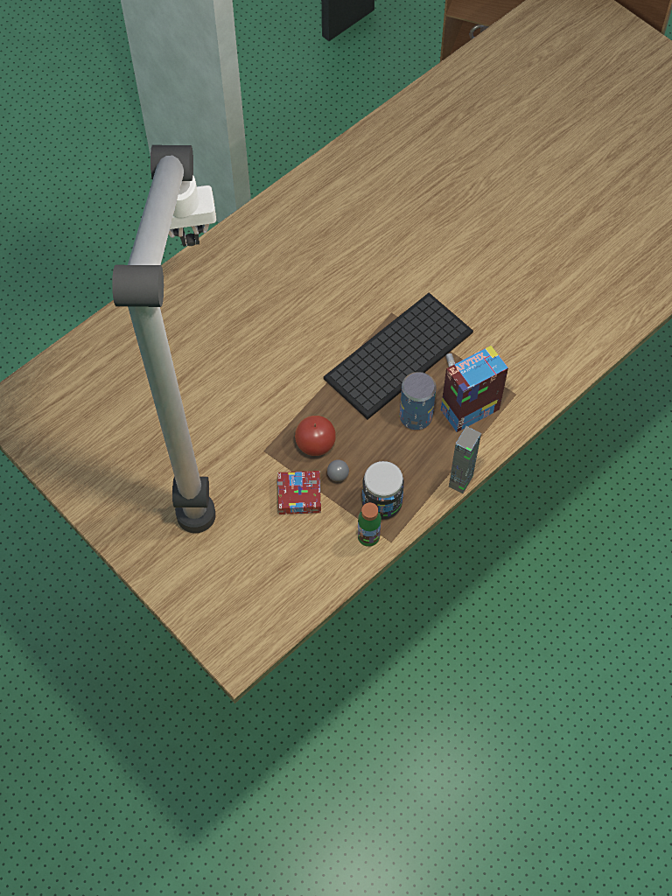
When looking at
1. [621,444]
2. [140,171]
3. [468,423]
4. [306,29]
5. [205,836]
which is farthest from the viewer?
[306,29]

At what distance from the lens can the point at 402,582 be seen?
133.69 inches

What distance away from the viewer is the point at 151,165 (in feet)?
6.96

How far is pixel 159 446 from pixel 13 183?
1688 millimetres

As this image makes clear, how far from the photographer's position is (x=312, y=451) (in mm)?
2583

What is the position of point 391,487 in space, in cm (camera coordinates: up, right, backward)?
(-7.4, 10.3, -247.8)

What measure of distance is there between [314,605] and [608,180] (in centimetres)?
118.6

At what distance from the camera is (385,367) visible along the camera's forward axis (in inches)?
106.48

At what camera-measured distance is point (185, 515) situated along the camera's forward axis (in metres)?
2.53

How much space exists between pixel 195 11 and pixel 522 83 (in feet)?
2.61

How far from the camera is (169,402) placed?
2103 millimetres

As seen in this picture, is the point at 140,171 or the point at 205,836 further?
the point at 140,171

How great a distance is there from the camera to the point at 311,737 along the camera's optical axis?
3210 millimetres

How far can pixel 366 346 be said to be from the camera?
2.73 m

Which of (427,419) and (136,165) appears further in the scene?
(136,165)

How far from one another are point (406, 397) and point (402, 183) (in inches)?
24.52

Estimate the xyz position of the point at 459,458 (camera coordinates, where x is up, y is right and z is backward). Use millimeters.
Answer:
(-19, 230, -2476)
